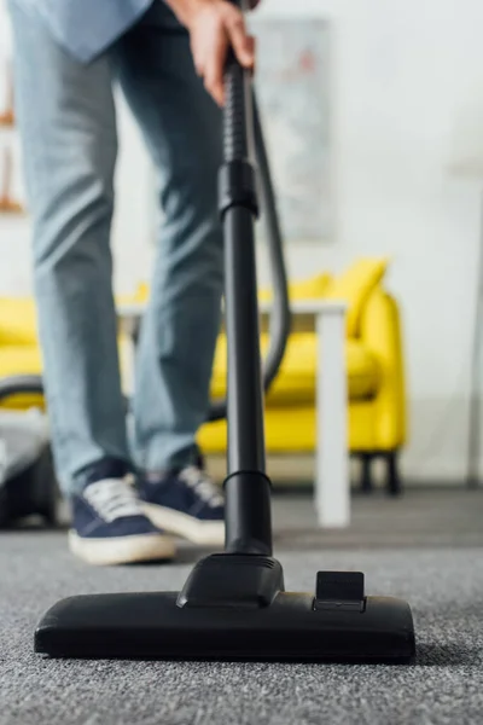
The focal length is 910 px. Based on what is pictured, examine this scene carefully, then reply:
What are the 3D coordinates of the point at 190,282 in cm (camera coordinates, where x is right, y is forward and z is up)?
(-7, 125, 11)

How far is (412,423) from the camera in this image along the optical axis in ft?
12.6

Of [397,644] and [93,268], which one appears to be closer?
[397,644]

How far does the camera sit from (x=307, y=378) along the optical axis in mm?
2730

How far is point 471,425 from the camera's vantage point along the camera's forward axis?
12.6ft

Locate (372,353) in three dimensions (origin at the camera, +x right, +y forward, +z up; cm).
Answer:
(42, 288, 3)

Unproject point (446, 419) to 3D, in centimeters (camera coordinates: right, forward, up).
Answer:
(87, 384, -24)

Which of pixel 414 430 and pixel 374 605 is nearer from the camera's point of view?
pixel 374 605

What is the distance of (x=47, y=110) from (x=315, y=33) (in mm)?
3139

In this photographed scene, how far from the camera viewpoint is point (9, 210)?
3.99 m

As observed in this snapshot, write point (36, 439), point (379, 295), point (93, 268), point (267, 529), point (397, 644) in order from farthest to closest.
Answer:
point (379, 295), point (36, 439), point (93, 268), point (267, 529), point (397, 644)

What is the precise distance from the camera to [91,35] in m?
1.07

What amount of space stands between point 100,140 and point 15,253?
9.85 ft

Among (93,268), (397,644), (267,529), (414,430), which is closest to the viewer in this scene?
(397,644)

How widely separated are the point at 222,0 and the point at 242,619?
68cm

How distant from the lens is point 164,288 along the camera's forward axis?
126 cm

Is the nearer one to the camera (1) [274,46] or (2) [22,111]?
(2) [22,111]

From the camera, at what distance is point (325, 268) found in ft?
12.9

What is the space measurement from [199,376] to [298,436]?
5.21 ft

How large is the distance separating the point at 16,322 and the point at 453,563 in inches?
94.2

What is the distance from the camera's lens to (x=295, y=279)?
3904 millimetres

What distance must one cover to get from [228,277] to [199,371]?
481 mm

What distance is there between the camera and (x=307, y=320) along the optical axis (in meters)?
2.04
